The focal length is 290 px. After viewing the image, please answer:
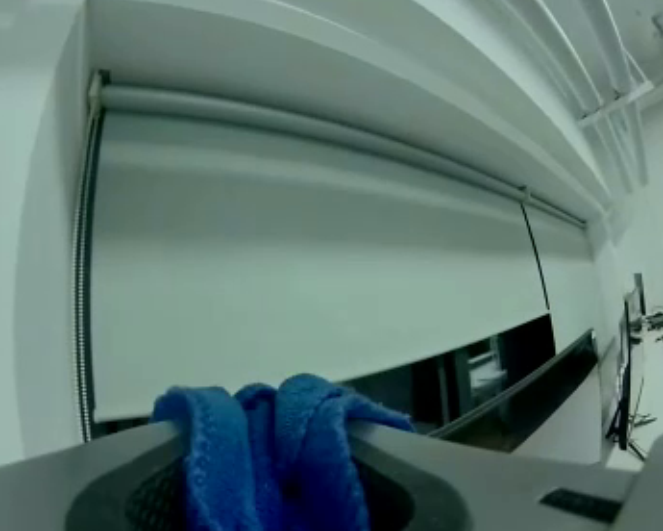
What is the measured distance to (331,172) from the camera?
71.5 cm

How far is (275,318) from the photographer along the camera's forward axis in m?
0.531

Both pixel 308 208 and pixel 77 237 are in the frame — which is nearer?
pixel 77 237

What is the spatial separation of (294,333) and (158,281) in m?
0.270

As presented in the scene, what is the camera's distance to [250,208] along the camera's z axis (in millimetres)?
559

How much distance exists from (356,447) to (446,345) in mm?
798

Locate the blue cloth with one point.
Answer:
[266,512]

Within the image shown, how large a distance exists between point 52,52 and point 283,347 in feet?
1.945

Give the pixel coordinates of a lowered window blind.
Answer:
(294, 293)

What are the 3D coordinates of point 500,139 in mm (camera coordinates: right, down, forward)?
(613, -433, 963)

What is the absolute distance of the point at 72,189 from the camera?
0.333 m

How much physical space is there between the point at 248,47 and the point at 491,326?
105.4cm

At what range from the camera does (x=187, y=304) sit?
1.452 feet

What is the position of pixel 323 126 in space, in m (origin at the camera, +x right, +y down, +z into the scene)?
(-0.009, -0.350, 0.695)

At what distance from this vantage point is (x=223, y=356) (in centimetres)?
45.8

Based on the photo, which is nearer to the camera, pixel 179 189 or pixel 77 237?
pixel 77 237

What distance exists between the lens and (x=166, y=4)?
0.324 m

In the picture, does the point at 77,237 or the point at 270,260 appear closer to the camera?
the point at 77,237

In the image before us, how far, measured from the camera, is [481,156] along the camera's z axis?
106.8 cm
